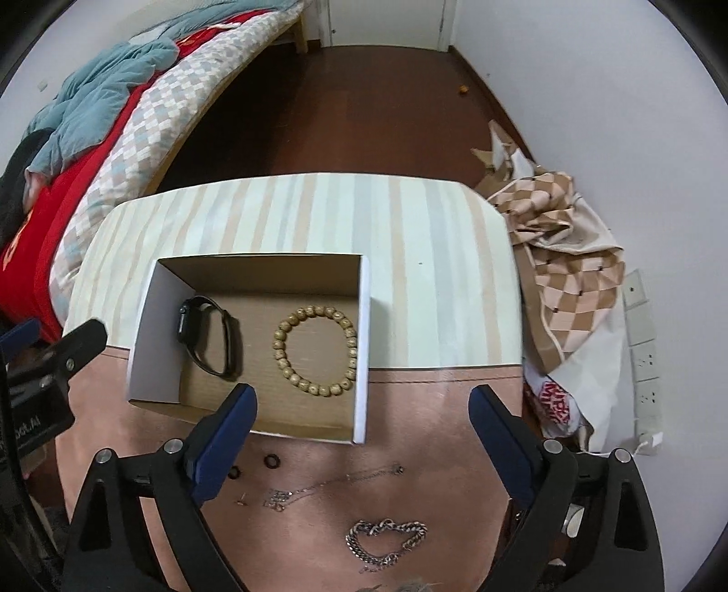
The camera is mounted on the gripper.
<question>please estimate depth for the point at (417, 221)</question>
<answer>10.8 inches</answer>
<question>Tell which is farther away: the point at (185, 345) or the point at (159, 207).</question>
<answer>the point at (159, 207)</answer>
<question>what is distance of the point at (137, 399) to the camera</question>
<answer>6.2 inches</answer>
<question>Tell me the distance between the camera and the point at (471, 342).</question>
<answer>9.3 inches</answer>
